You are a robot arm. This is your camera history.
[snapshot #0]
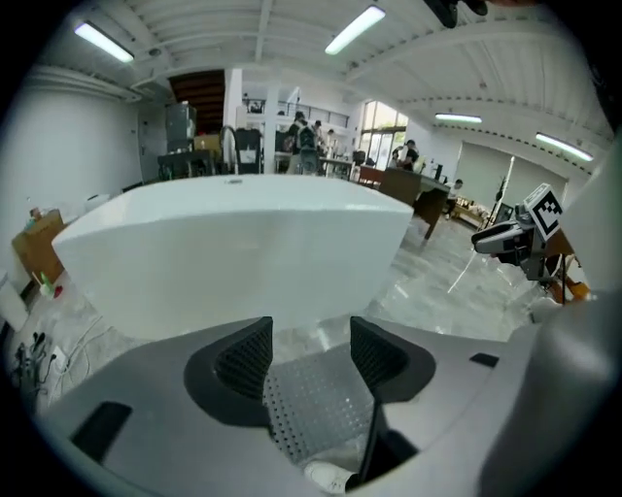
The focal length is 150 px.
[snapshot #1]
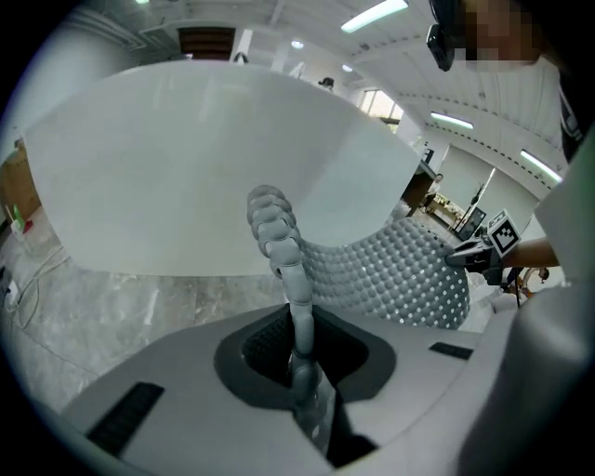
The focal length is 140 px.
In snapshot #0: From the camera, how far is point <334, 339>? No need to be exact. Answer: 556 mm.
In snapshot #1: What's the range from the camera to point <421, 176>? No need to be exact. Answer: 1478 mm.
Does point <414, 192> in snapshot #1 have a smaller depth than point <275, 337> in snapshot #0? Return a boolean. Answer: False
